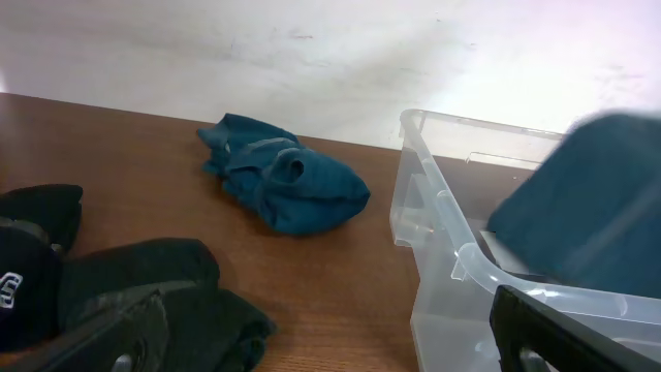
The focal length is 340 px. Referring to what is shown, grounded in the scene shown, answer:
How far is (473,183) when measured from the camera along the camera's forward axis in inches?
17.10

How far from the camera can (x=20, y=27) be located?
544mm

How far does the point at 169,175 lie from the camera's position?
17.74 inches

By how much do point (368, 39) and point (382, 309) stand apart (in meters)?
0.424

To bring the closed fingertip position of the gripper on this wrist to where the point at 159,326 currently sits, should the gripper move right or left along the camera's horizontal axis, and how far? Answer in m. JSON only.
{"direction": "left", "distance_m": 0.047}

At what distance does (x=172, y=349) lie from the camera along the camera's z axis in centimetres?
20.6

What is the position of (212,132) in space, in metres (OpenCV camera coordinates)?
(-0.166, -0.075, 0.463)

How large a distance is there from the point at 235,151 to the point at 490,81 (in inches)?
17.52

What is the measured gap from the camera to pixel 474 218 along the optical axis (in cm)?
46.1

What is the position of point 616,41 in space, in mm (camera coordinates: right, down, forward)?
(464, -237, 543)

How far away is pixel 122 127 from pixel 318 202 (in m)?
0.394

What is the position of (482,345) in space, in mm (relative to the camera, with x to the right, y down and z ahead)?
(88, 93, 194)

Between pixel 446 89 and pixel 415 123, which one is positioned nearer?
pixel 415 123

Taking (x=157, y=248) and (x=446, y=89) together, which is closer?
(x=157, y=248)

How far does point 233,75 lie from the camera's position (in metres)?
0.579

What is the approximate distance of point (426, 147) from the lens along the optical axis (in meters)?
0.299

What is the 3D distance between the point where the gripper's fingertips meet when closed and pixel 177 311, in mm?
179

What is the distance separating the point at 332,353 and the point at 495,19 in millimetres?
543

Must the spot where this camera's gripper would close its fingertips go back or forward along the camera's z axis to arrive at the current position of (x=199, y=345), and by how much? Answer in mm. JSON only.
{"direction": "forward", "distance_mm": 116}

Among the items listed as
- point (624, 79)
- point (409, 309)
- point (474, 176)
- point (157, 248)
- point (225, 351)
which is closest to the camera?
point (225, 351)

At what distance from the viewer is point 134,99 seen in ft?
1.974

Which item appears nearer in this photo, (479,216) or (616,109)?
(479,216)

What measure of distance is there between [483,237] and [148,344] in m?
0.408

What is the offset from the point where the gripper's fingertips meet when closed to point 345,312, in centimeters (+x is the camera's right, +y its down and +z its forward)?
(1.3, 8.0, 20.6)

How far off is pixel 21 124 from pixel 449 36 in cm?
68.5

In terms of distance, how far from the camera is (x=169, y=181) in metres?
0.438

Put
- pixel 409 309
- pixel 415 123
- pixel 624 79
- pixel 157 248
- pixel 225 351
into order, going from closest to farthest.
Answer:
1. pixel 225 351
2. pixel 157 248
3. pixel 409 309
4. pixel 415 123
5. pixel 624 79
